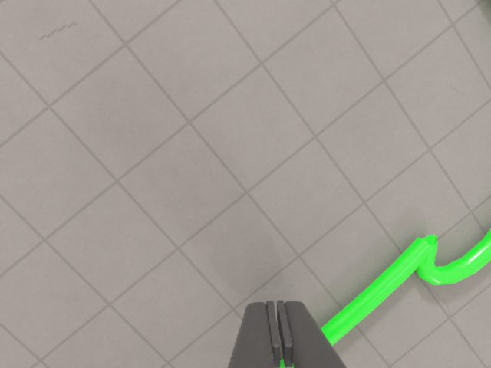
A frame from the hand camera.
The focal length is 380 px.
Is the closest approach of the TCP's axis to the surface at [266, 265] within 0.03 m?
yep

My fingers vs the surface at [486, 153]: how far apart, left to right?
right 0.067 m

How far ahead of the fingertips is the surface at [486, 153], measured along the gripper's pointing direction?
0.016 m

